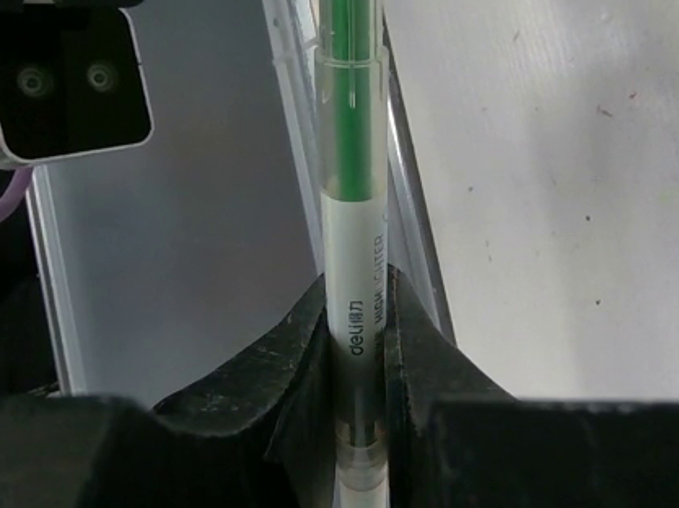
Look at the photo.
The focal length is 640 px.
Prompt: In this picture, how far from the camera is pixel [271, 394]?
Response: 8.3 centimeters

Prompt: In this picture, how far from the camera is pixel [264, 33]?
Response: 42.6 centimeters

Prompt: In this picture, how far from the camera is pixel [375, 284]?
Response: 10.2 centimeters

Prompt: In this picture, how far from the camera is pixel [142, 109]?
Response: 18.9 centimeters

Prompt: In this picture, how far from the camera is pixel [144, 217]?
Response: 58.3 centimeters

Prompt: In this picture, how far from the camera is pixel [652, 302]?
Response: 27.1 centimeters

